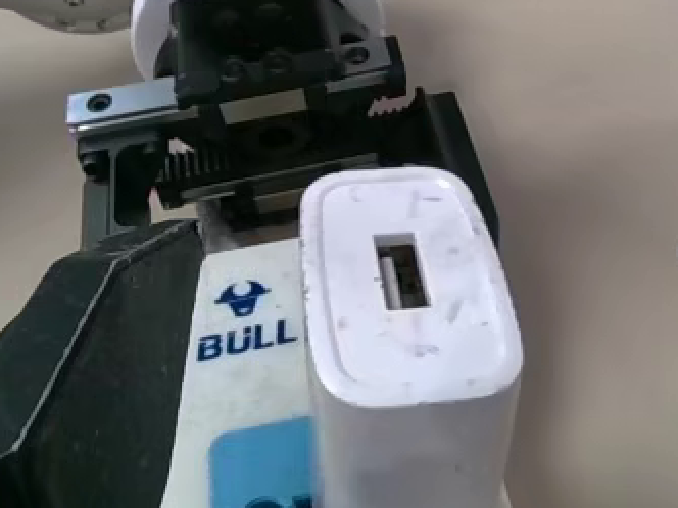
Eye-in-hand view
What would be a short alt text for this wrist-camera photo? White USB charger held by a robot gripper
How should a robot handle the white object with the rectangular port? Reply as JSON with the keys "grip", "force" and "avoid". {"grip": "opposite flat sides", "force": "gentle but firm", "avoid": "pushing anything into the port or getting it wet"}
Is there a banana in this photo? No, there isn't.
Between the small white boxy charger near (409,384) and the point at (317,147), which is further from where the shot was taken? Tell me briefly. My answer is the point at (317,147).
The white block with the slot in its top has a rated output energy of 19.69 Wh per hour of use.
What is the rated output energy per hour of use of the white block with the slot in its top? Its rated output energy is 19.69 Wh per hour of use.
